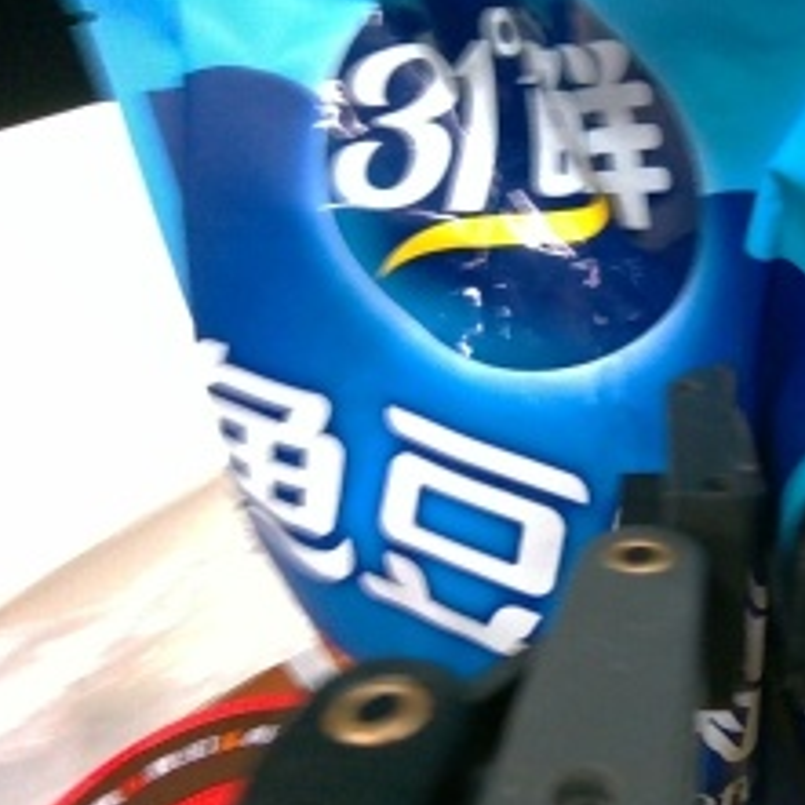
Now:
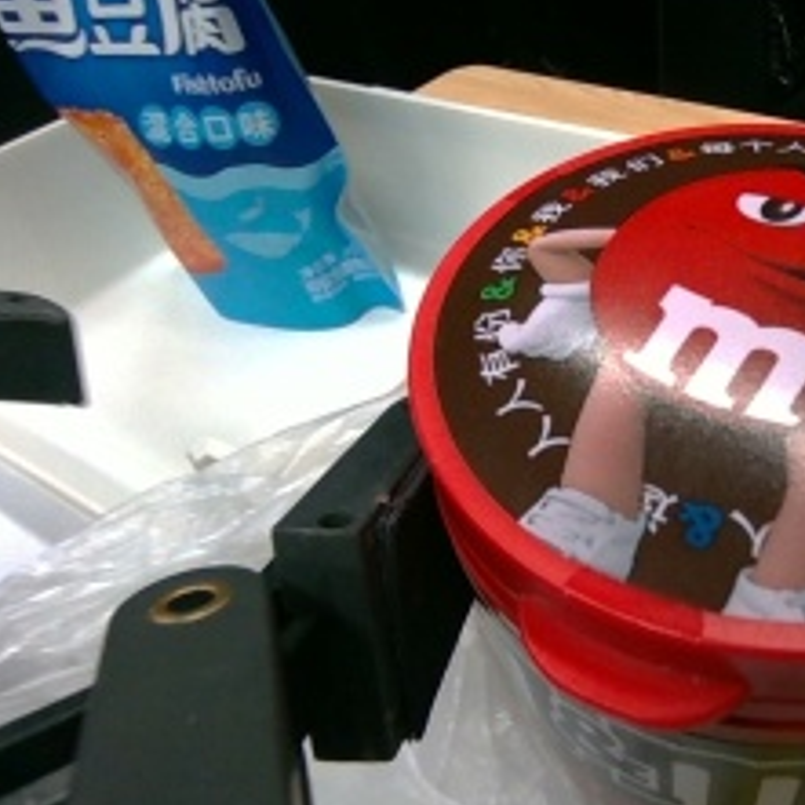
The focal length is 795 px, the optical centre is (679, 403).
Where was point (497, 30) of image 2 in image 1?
hidden
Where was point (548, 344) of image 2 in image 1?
out of view
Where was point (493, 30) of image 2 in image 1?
hidden
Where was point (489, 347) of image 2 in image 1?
out of view
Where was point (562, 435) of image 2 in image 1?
out of view
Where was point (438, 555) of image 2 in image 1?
on the gripper
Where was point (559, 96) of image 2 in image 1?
hidden
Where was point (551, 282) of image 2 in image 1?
out of view
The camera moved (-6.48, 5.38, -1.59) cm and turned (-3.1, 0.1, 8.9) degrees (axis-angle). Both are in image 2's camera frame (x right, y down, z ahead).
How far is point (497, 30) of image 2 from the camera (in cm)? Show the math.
Match in image 1: hidden, so can't triangulate
Depth: about 140.9 cm
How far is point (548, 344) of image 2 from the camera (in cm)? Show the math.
Match in image 1: out of view, so can't triangulate
Depth: about 6.6 cm
